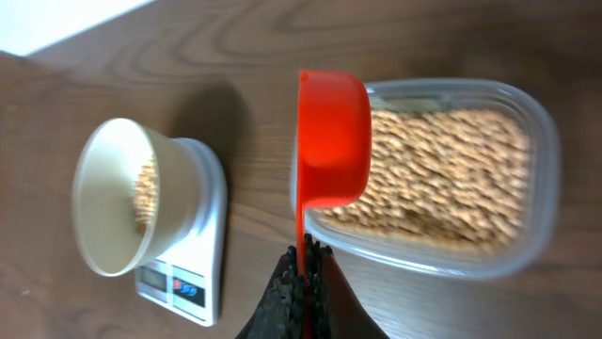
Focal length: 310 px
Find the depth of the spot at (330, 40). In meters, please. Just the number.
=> 0.315
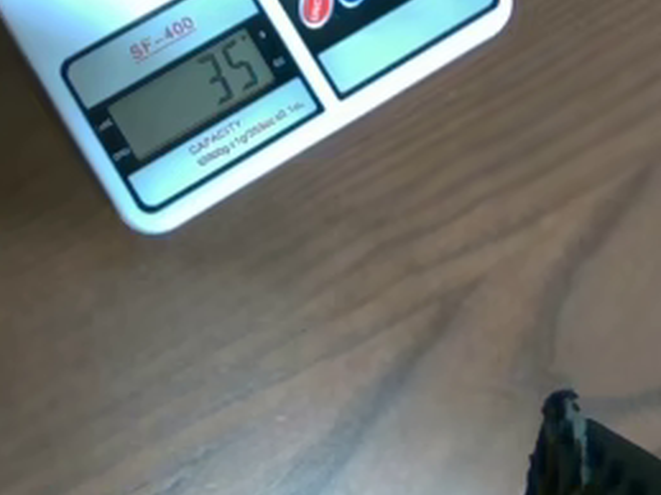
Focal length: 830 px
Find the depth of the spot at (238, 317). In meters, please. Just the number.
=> 0.275
